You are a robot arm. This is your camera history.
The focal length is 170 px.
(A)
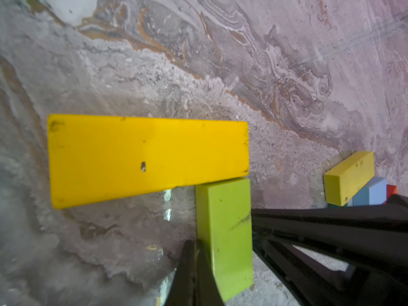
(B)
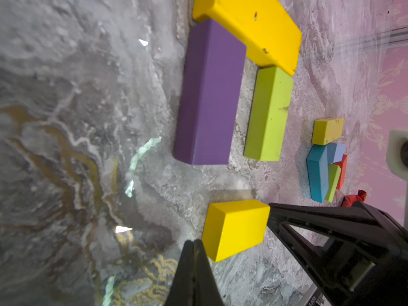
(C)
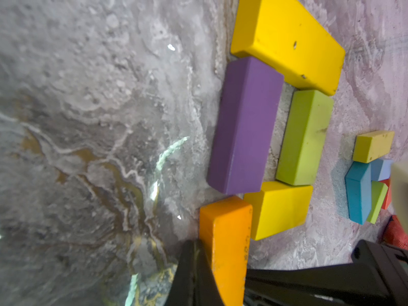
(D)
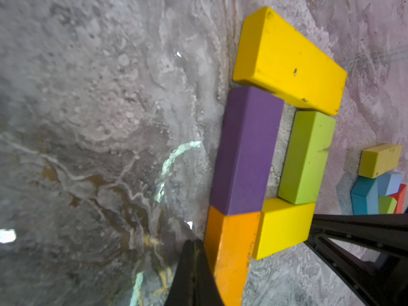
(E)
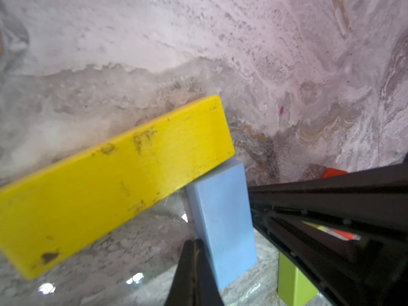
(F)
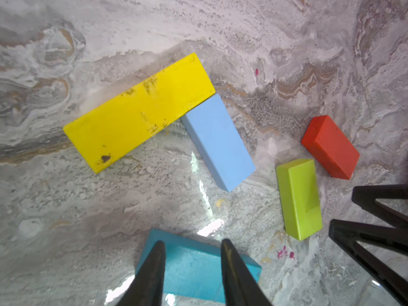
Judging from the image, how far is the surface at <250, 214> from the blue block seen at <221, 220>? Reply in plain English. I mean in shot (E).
About 0.8 inches, straight-line.
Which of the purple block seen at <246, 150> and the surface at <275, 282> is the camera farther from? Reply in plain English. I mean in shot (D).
The surface at <275, 282> is deeper.
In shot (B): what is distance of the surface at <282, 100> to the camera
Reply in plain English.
Roughly 5.0 inches.
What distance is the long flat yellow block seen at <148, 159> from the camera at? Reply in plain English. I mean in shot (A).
It's about 2.7 inches away.
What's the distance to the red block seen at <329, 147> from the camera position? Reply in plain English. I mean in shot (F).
Roughly 6.5 inches.
